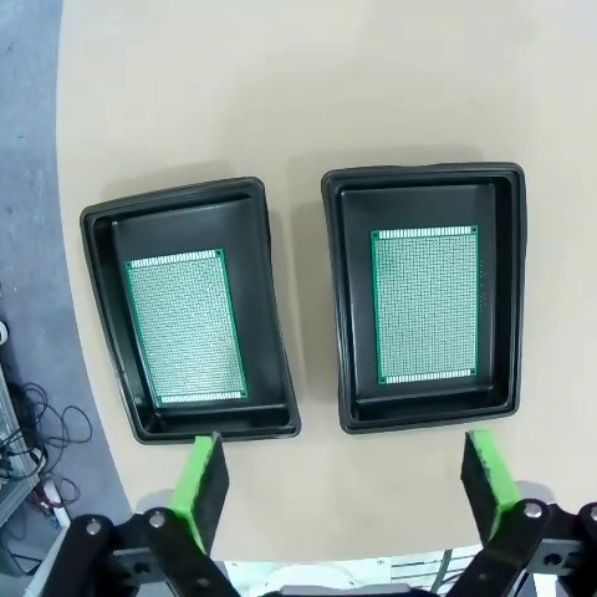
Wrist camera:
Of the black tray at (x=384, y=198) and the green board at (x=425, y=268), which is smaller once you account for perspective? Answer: the green board
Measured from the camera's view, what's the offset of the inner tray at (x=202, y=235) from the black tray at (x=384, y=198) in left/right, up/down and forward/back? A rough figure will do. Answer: 0.13 m to the left, 0.03 m down, 0.00 m forward
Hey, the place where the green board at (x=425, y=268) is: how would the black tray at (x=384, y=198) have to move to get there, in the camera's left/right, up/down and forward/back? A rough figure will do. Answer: 0.03 m to the right, 0.05 m down, 0.01 m forward
